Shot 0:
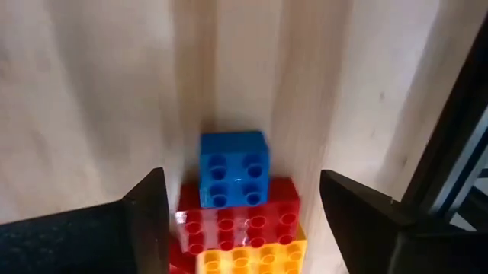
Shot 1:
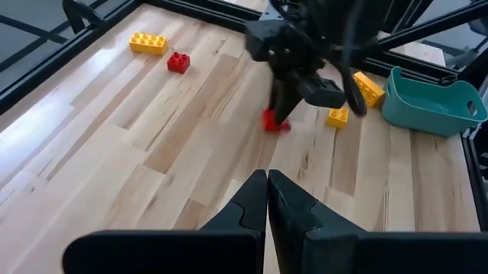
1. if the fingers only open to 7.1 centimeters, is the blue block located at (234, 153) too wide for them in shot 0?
No.
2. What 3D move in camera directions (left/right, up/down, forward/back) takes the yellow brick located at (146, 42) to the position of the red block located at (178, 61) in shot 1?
Right 6.8 centimeters, down 4.4 centimeters, back 2.2 centimeters.
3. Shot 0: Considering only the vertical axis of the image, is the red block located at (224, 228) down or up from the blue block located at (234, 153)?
Down.
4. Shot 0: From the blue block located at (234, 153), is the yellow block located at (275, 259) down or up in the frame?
Down.
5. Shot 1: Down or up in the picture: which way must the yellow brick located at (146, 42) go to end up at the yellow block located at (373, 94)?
Down.
